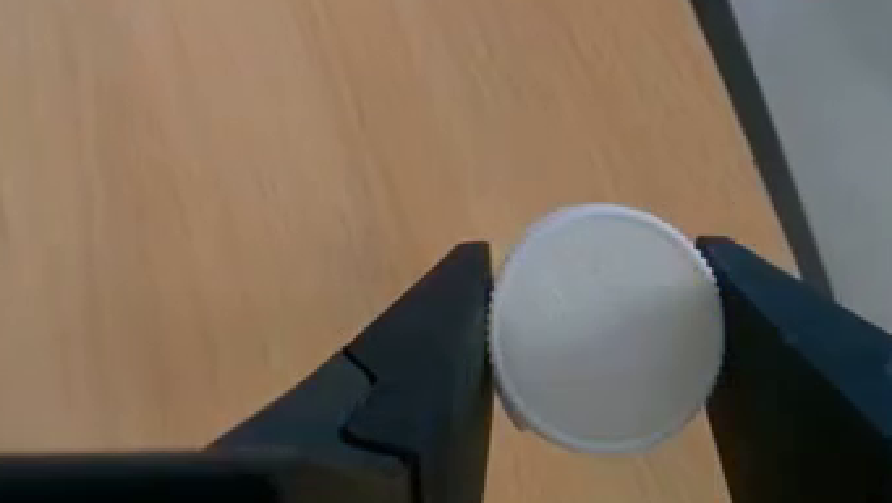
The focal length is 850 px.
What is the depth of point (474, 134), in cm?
17.8
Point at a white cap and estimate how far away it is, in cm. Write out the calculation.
Pixel: (605, 326)
Edge pixels: (606, 205), (606, 451)
Span in the image = 451 − 205 = 246 px
Actual span ≈ 2.6 cm
Depth = focal length × actual span ÷ span in the image = 850 × 2.6 ÷ 246 = 9.0 cm
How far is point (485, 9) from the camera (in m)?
0.18
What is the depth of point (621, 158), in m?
0.18
